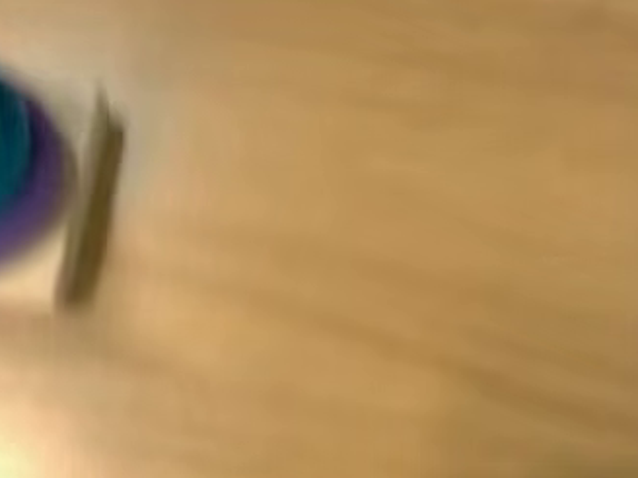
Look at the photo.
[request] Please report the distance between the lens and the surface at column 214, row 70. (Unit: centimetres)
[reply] Around 31.6 centimetres.
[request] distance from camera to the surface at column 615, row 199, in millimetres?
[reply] Around 305 millimetres.
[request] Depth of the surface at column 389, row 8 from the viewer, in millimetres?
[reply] Around 327 millimetres.
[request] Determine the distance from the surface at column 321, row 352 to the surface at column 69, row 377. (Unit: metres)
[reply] Around 0.094 metres.
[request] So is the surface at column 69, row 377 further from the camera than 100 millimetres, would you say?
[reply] Yes.
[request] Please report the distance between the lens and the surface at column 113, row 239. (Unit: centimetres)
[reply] Around 29.4 centimetres.
